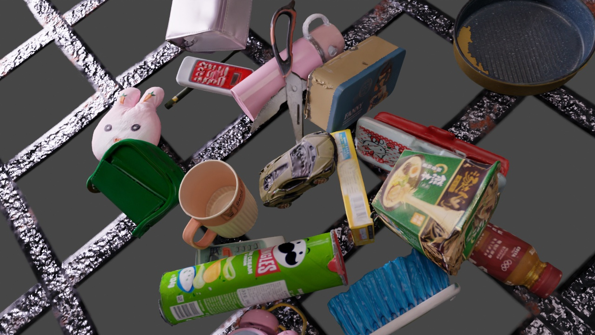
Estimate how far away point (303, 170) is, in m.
0.578
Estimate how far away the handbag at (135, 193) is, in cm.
65.0
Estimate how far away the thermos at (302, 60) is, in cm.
69.2
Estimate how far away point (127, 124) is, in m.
0.702
